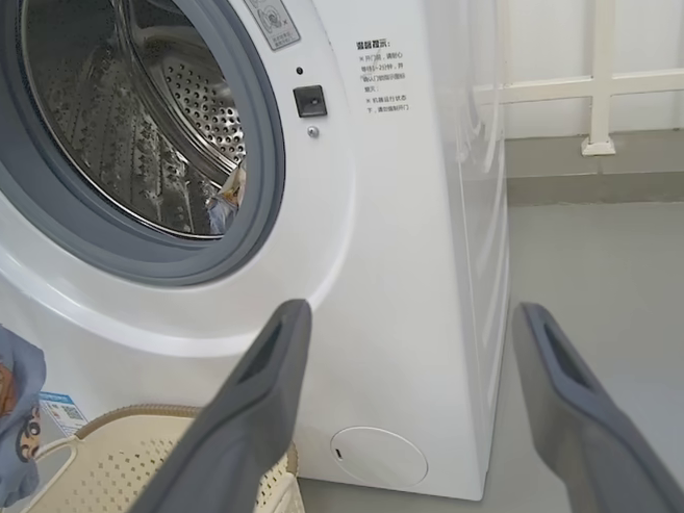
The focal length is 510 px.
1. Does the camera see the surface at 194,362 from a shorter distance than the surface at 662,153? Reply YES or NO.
YES
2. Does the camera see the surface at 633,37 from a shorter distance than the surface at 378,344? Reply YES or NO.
NO
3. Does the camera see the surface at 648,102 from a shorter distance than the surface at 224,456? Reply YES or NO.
NO
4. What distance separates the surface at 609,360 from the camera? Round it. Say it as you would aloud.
sixty-eight centimetres
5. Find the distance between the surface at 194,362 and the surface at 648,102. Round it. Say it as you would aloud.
one hundred six centimetres
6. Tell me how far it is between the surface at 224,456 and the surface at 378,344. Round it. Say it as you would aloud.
thirty-nine centimetres
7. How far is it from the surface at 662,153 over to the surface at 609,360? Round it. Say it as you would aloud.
fifty-seven centimetres
